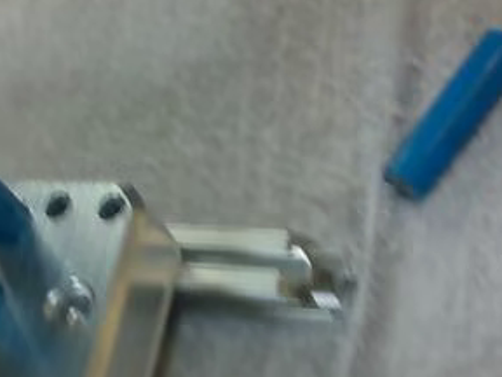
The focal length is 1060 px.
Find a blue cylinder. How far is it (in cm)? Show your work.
Pixel: (487, 74)
Edges: (436, 99), (475, 129)
Size in pixels = sqrt((475 - 436)^2 + (129 - 99)^2) = 49 px
True size: about 1.8 cm
Distance from the camera = focal length * true size / size in pixels = 1060 * 1.8 / 49 = 38.9 cm
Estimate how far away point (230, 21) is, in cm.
45.4
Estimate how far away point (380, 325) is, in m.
0.371
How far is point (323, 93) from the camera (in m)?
0.422
